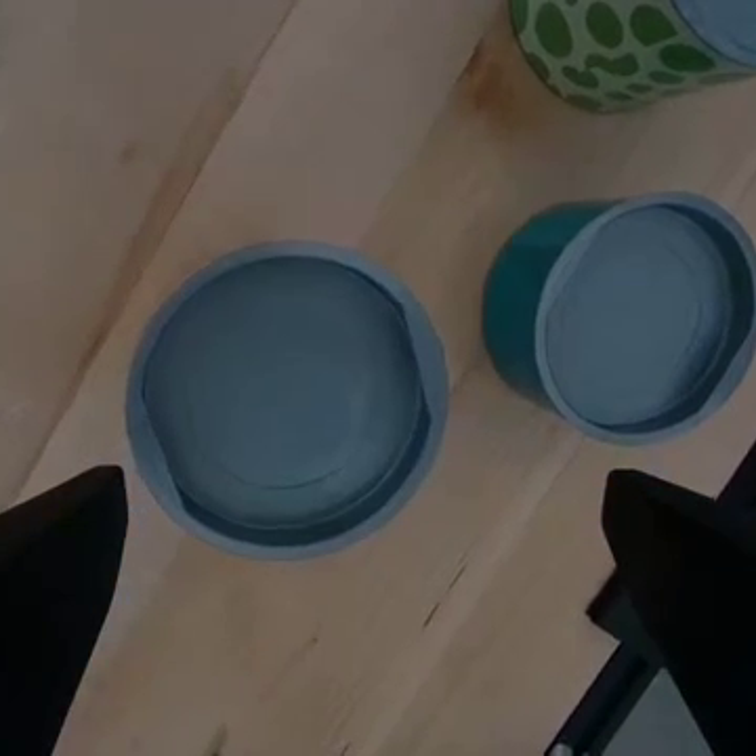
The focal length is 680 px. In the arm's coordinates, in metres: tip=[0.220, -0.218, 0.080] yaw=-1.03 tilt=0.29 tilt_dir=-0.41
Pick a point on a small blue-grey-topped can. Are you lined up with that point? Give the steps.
Small blue-grey-topped can: pixel (626, 280)
Spot straight below the gripper: (321, 441)
Error right in the image ≈ 0.087 m
Error up in the image ≈ 0.033 m
Image right, in the arm's axes = (cos(yaw), sin(yaw)) = (cos(-1.03), sin(-1.03)) = (0.515, -0.857)
Image up, in the arm's axes = (-sin(yaw), cos(yaw)) = (0.857, 0.515)
Move = error right * image right + error up * image up = 0.087 * (0.515, -0.857) + 0.033 * (0.857, 0.515) = (0.073, -0.058) m
New position = tip + move = (0.220, -0.218) + (0.073, -0.058) = (0.293, -0.276) m
Distance to move = sqrt(0.073^2 + (-0.058)^2) = 0.093 m
Lined up (within 0.02 m)? 0.093 >= 0.02, so no
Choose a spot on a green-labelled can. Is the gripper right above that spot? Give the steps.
Green-labelled can: pixel (620, 53)
Spot straight below the gripper: (321, 441)
Error right in the image ≈ 0.073 m
Error up in the image ≈ 0.085 m
Image right, in the arm's axes = (cos(yaw), sin(yaw)) = (cos(-1.03), sin(-1.03)) = (0.515, -0.857)
Image up, in the arm's axes = (-sin(yaw), cos(yaw)) = (0.857, 0.515)
Move = error right * image right + error up * image up = 0.073 * (0.515, -0.857) + 0.085 * (0.857, 0.515) = (0.110, -0.019) m
New position = tip + move = (0.220, -0.218) + (0.110, -0.019) = (0.330, -0.237) m
Distance to move = sqrt(0.110^2 + (-0.019)^2) = 0.112 m
Lined up (within 0.02 m)? 0.112 >= 0.02, so no
